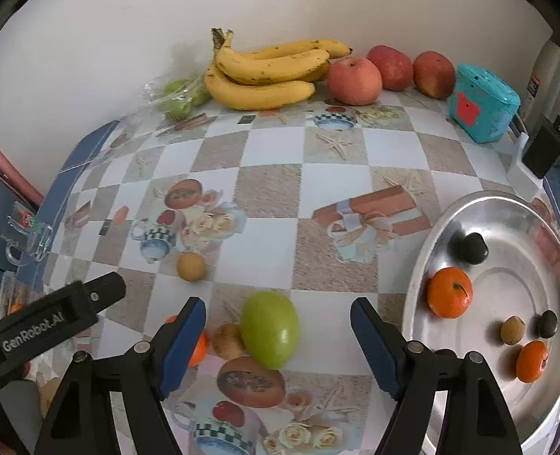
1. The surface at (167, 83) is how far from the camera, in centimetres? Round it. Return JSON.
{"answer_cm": 37}
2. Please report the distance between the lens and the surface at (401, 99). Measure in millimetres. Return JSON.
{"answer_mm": 266}
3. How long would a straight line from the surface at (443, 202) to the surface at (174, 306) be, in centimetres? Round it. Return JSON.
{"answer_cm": 27}
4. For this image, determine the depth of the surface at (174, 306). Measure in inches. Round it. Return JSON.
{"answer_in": 7}
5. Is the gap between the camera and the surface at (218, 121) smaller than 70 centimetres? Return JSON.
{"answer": true}
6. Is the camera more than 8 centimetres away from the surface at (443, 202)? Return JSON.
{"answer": true}
